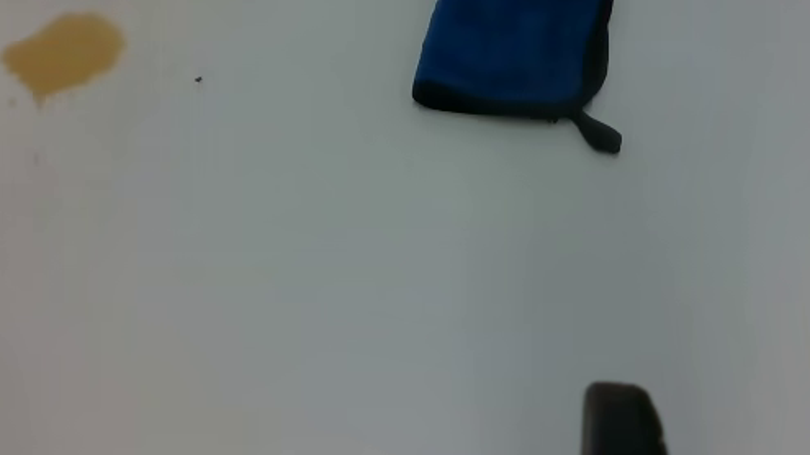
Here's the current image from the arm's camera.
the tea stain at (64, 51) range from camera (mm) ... 604
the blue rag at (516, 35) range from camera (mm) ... 590
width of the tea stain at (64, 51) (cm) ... 6.5
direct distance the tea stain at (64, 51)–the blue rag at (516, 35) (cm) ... 27.2
